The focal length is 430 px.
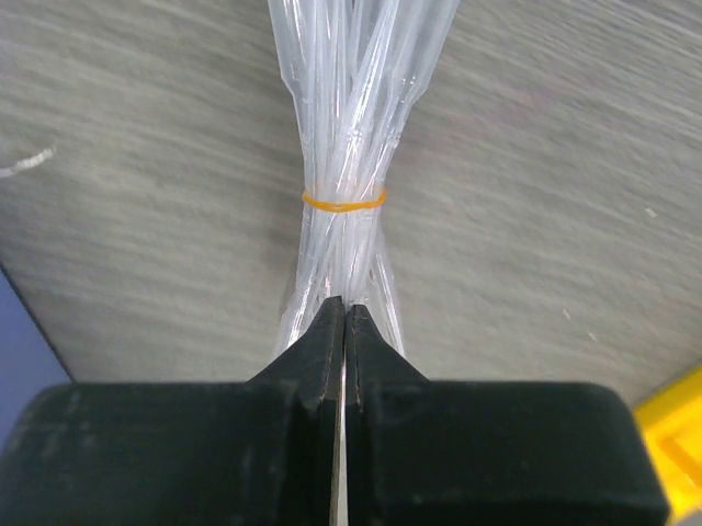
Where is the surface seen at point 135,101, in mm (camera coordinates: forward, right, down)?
(152, -78, -58)

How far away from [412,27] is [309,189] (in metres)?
0.064

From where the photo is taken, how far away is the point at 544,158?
0.575 ft

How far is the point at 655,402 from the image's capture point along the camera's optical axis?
0.226 meters

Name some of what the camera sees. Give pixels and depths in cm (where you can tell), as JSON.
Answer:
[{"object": "thin orange rubber band", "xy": [342, 207]}, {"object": "purple-blue plastic tray", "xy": [13, 351], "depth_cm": 16.1}]

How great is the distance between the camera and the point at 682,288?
206 millimetres

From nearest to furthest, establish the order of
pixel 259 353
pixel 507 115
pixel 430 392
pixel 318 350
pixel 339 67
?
pixel 430 392 < pixel 318 350 < pixel 339 67 < pixel 507 115 < pixel 259 353

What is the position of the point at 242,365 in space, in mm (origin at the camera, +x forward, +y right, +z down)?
(196, -50, 47)

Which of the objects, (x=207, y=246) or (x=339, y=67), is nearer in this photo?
(x=339, y=67)

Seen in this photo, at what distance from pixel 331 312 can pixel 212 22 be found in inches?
4.23

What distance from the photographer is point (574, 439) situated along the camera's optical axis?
32 millimetres

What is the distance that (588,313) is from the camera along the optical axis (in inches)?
8.10

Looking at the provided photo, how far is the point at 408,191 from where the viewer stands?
0.174 m

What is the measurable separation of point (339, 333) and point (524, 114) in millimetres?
119

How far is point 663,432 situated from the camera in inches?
8.67

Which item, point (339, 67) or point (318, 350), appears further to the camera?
point (339, 67)

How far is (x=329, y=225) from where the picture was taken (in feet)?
0.465

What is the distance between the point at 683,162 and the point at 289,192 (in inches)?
6.63
